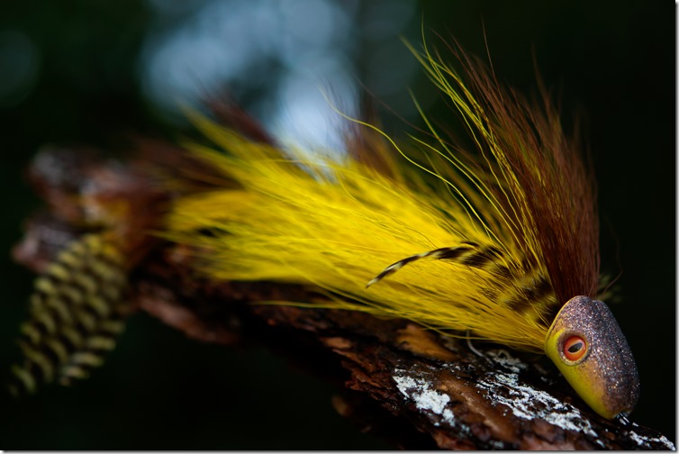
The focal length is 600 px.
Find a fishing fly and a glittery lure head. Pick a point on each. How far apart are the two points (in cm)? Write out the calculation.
Fishing fly: at (426, 229), depth ≈ 12.0 cm
Glittery lure head: at (594, 357), depth ≈ 10.2 cm
Gap in the image plane ≈ 3.4 cm
Depth gap = 12.0 - 10.2 = 1.8 cm
Distance = sqrt(gap in the image plane^2 + depth gap^2) = sqrt(3.4^2 + 1.8^2) = 3.8 cm
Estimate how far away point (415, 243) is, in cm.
11.5
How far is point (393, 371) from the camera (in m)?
0.111
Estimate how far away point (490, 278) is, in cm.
11.0
